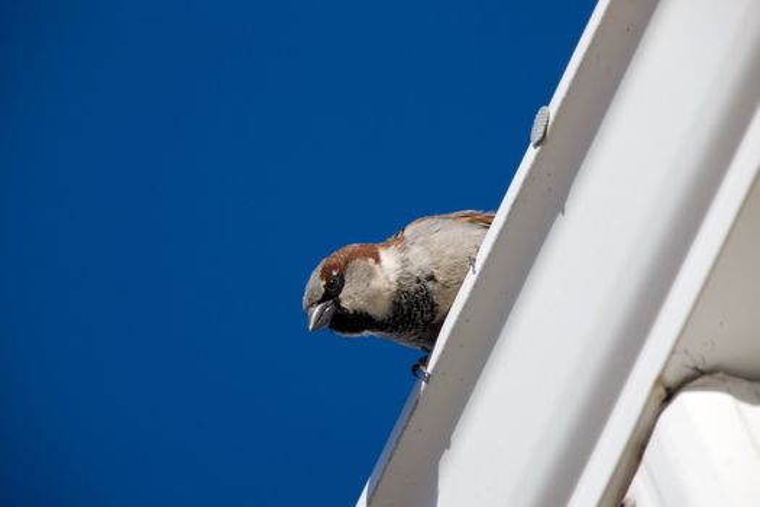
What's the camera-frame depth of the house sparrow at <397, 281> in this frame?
around 54.6 cm
